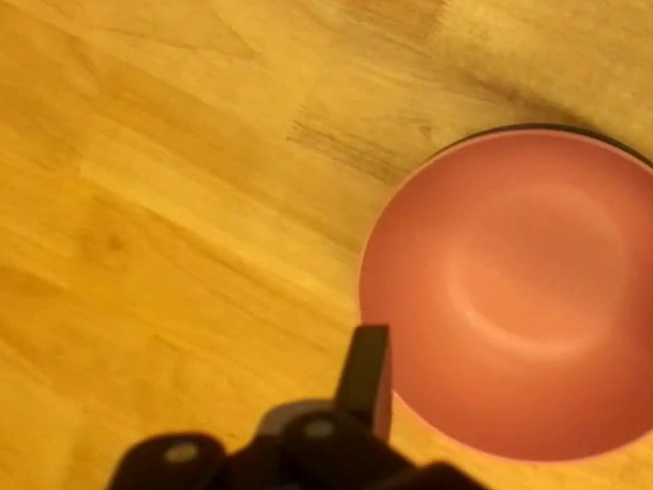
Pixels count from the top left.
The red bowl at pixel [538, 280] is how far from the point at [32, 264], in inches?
12.9 inches
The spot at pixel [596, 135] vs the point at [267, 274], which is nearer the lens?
The spot at pixel [596, 135]
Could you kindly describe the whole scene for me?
An empty pinkish-red bowl sits on the right side of a light, warm-toned wooden surface, partly cut off by the edge of the photo. A dark gripper reaches in from the bottom, overlapping the bowl's edge. The rest of the surface is clear.
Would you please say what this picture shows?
The picture shows a pinkish-red bowl on a wooden surface, with part of a dark gripper at the bottom edge.
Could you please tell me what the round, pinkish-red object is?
A bowl.
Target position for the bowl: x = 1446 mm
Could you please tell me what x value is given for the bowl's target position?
The x value given for the bowl's target position is 1446 mm.
